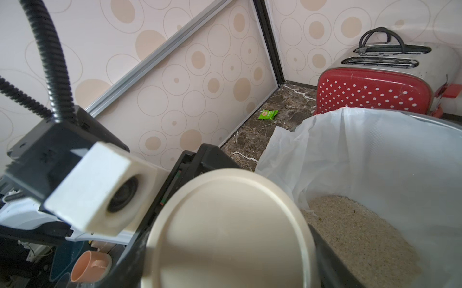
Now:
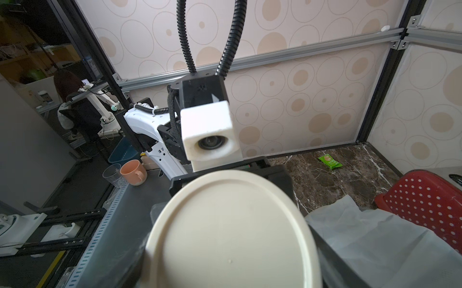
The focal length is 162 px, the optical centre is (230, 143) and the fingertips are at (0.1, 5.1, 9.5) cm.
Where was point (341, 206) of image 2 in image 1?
[275, 140]
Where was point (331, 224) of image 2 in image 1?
[277, 161]
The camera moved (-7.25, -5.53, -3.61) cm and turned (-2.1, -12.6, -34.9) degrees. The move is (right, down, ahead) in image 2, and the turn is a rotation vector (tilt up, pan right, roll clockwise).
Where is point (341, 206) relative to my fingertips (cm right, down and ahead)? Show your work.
In image 1: (275, 140)
Lens distortion: small, but non-square pixels can throw off triangulation
Estimated depth ~ 27.5 cm
Right of the camera ~ 19.0 cm
Down from the camera ~ 10.1 cm
Offset = (right, down, depth) - fingertips = (19.0, 10.1, 27.5) - (0.1, 5.1, 9.5) = (18.9, 5.0, 18.0) cm
Between the fingers? no
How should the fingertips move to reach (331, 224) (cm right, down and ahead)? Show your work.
In image 1: (277, 161)
Lens distortion: small
Without the rotation = (277, 161) rotated by (2.1, 12.6, 34.9) degrees = (297, 193)
Shift in x = 297 - 331 = -34 px
Pixels from centre = 297 - 230 = 67 px
Depth = (focal length * move right - pixels from centre * move ahead) / shift = (162 * (-7.25) - 67 * (-3.61)) / (-34) = (-1174.5 - (-241.87)) / (-34) = -932.63 / (-34) = 27.4 cm
Right of the camera ~ 17.3 cm
Down from the camera ~ 12.8 cm
Offset = (right, down, depth) - fingertips = (17.3, 12.8, 27.4) - (0.1, 5.1, 9.5) = (17.2, 7.7, 17.9) cm
Between the fingers? no
